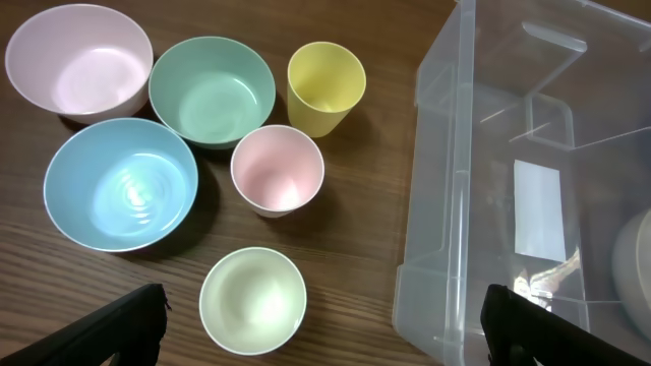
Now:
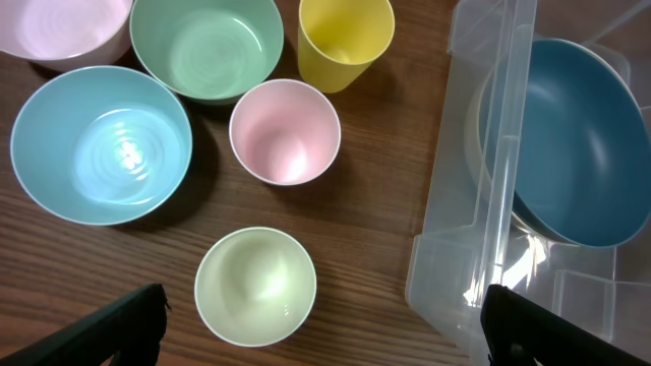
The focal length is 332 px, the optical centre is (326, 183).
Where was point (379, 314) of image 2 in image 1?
[367, 336]
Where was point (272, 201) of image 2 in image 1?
[266, 232]
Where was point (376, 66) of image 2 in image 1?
[355, 115]
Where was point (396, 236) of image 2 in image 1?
[380, 262]
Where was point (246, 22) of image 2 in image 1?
[244, 82]
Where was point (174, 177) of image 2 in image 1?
[180, 211]
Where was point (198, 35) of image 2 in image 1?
[203, 92]
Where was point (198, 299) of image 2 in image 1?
[203, 313]
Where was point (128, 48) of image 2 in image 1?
[145, 102]
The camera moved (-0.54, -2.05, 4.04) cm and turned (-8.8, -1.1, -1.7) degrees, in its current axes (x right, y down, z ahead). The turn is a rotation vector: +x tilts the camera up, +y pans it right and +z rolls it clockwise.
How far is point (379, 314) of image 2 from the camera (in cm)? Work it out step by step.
Match in image 1: (367, 336)
Lens distortion: small
Corrected for the turn = (367, 336) rotated by (8.8, 1.1, 1.7) degrees = (367, 279)
Disparity in y = 279 - 314 = -35 px
Pixels from centre = 279 - 183 = 96 px
Depth = (focal length * move down - pixels from centre * move ahead) / disparity = (332 * (-2.05) - 96 * 4.04) / (-35) = (-680.6 - 387.84) / (-35) = -1068.44 / (-35) = 30.5 cm
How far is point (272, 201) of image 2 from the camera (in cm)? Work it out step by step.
Match in image 1: (266, 232)
Lens distortion: small
Corrected for the turn = (266, 232) rotated by (8.8, 1.1, 1.7) degrees = (272, 179)
Disparity in y = 179 - 201 = -22 px
Pixels from centre = 179 - 183 = -4 px
Depth = (focal length * move down - pixels from centre * move ahead) / disparity = (332 * (-2.05) - (-4) * 4.04) / (-22) = (-680.6 - (-16.16)) / (-22) = -664.44 / (-22) = 30.2 cm
